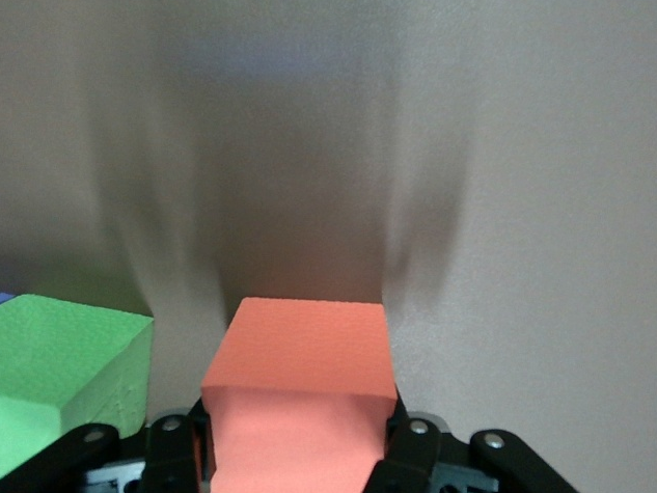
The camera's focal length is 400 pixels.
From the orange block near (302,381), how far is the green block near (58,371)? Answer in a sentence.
Measured in 3D, the distance from the orange block near (302,381) to the green block near (58,371) is 87 mm.
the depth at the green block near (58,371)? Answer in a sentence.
The estimated depth of the green block near (58,371) from the camera is 138 mm.
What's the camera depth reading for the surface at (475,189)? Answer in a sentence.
From where the picture was taken, the surface at (475,189) is about 154 mm away.
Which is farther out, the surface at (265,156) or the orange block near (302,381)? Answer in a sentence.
Between the orange block near (302,381) and the surface at (265,156), the one that lies farther from the camera is the surface at (265,156).
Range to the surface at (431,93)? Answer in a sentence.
The surface at (431,93) is at a depth of 145 mm.
